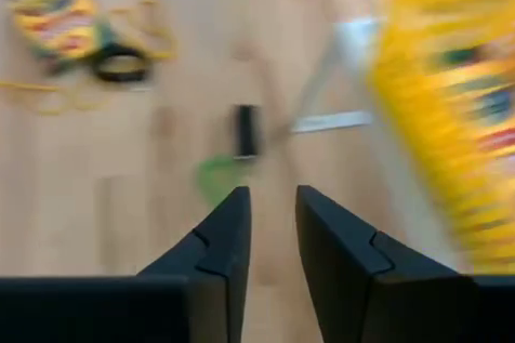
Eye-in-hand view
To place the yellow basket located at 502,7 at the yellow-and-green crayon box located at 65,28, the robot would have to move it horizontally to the left in the image.
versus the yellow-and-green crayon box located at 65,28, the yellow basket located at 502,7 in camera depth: closer
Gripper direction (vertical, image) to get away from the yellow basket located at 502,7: down.
